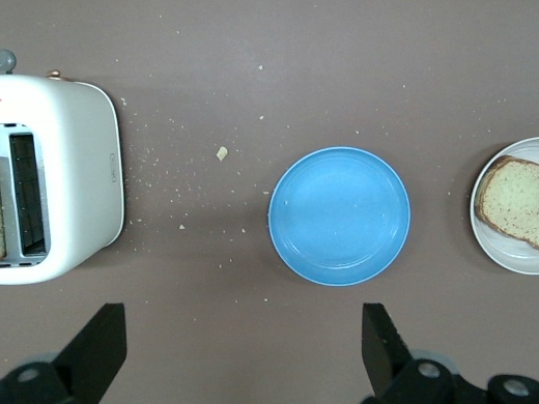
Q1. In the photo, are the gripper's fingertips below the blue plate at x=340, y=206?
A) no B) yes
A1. B) yes

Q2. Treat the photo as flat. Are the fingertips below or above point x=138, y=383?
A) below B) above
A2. B) above

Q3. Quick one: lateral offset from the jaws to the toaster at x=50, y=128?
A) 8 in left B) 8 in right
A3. A) 8 in left

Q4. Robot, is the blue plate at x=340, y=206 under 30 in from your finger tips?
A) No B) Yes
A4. B) Yes

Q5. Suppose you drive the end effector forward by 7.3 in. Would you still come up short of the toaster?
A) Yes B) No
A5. A) Yes

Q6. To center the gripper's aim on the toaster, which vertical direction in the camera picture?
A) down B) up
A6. B) up

